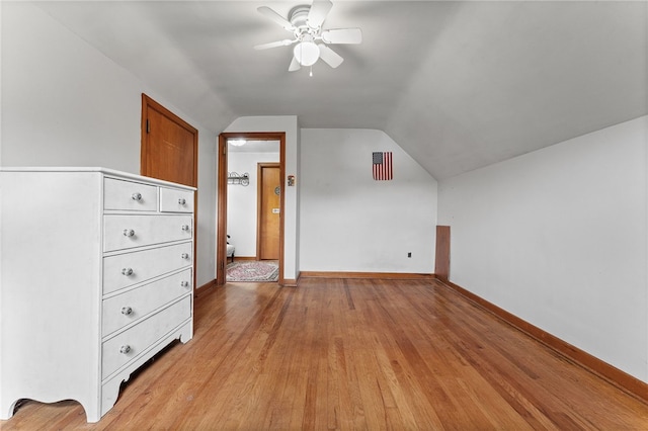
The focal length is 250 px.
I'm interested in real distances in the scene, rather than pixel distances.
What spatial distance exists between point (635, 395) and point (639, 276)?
0.63 m

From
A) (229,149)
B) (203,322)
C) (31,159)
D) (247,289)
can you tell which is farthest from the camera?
(229,149)

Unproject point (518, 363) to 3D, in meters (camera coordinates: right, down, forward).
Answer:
(1.27, 0.97, 1.67)

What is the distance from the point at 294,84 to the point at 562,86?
2.15 metres

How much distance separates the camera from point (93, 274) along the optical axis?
1.14 m

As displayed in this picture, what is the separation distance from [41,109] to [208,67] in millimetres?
1309

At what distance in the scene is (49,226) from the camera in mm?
1135

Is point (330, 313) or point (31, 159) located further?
point (330, 313)

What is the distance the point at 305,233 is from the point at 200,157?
1.81 meters

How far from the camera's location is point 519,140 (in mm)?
2184

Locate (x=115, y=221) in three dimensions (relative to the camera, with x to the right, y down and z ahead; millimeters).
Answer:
(-1010, 27, 1236)

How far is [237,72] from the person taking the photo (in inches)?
95.2

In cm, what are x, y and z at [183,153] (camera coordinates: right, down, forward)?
(-153, -68, 277)

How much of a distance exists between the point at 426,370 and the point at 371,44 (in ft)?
7.70

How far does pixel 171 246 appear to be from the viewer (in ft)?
5.50

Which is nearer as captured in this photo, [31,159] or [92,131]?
[31,159]

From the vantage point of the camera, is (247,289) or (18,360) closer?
(18,360)

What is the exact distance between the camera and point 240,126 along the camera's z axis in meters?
3.55

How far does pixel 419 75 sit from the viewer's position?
2.37 m

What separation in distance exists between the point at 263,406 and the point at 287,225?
2420mm

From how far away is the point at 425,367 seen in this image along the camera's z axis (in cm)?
160

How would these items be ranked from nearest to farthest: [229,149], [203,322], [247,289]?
[203,322]
[247,289]
[229,149]

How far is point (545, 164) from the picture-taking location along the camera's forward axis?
2.05 meters
